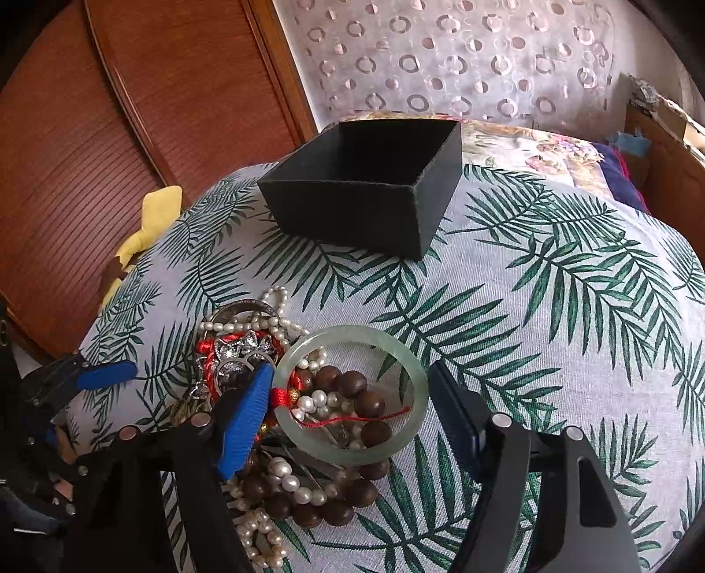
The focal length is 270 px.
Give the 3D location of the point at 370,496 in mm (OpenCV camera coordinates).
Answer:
(8, 83, 91)

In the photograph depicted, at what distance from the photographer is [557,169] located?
661mm

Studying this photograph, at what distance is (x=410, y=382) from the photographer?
0.420 feet

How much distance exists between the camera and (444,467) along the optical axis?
0.098 metres

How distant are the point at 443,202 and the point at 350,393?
0.150 m

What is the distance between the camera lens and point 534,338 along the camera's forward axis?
0.121m

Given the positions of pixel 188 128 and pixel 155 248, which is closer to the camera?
pixel 155 248

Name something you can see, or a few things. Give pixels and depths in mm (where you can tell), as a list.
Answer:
- pale green bangle (352, 392)
- open black box (365, 194): 148 mm
- pearl strand (295, 480)
- red cord (352, 420)

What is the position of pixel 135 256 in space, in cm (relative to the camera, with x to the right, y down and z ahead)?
(-52.2, -9.8, 49.9)

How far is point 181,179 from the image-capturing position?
0.752m

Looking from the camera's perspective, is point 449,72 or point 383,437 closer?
point 383,437

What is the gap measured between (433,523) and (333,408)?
0.073 meters

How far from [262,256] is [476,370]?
0.186 meters

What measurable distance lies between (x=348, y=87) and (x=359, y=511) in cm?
232.5

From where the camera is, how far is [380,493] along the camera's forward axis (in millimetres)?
98

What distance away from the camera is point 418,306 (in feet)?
0.507

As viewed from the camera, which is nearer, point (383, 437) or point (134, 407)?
point (383, 437)

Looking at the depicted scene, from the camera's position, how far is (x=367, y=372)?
137 mm
